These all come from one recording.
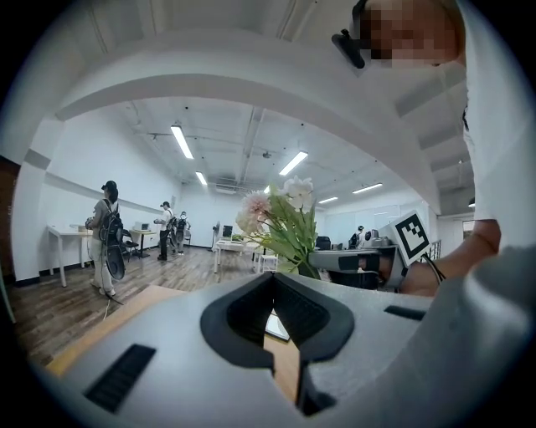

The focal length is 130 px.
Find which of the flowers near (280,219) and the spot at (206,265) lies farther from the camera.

the spot at (206,265)

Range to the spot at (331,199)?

594.4 cm

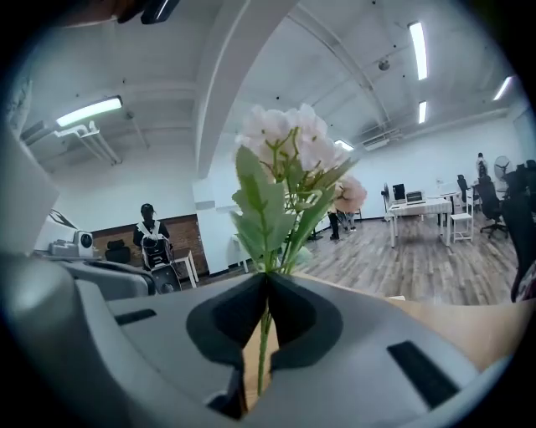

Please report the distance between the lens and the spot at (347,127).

317.7 cm

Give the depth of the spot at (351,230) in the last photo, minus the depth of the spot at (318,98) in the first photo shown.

291.5 cm

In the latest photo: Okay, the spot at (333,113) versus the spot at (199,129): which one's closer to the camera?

the spot at (199,129)

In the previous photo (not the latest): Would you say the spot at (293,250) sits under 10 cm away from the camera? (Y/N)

N

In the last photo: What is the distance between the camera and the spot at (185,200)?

239.1 cm

